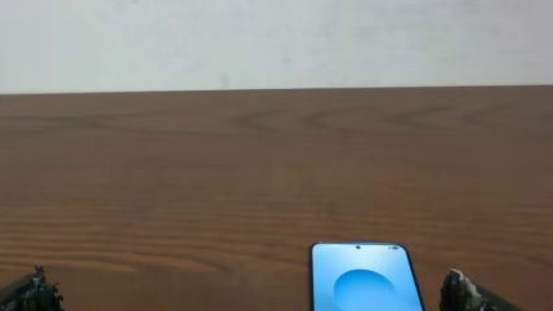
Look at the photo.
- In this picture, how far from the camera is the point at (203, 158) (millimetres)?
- 457 millimetres
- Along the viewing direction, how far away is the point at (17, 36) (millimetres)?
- 566 millimetres
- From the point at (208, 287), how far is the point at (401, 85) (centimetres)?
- 44.1 centimetres
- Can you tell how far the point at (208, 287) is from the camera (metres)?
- 0.306 metres
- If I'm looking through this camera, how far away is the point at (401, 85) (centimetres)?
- 62.3 centimetres
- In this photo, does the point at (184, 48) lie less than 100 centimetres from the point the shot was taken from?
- yep
